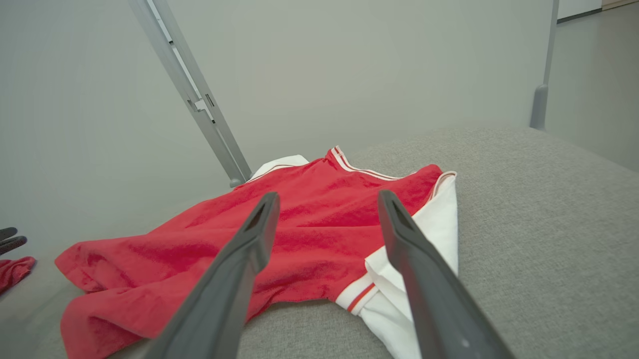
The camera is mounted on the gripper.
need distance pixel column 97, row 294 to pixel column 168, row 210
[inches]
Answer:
9.9 inches
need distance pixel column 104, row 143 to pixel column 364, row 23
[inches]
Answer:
31.7 inches
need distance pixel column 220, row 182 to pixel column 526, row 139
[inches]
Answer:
30.4 inches
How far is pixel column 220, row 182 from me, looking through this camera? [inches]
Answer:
31.6 inches
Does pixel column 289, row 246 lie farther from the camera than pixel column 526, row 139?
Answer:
No
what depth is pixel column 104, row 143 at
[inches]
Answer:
27.7 inches
